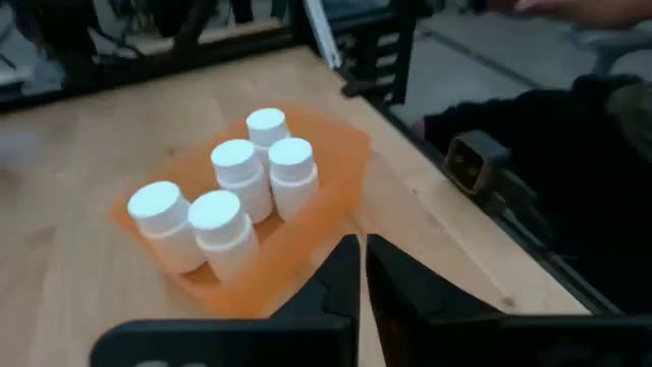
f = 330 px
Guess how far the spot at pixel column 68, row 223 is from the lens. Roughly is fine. 31cm
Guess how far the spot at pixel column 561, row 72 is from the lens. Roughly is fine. 194cm
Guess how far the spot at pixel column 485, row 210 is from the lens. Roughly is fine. 29cm
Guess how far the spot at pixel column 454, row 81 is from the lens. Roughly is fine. 193cm
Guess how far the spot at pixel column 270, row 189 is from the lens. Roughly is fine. 29cm
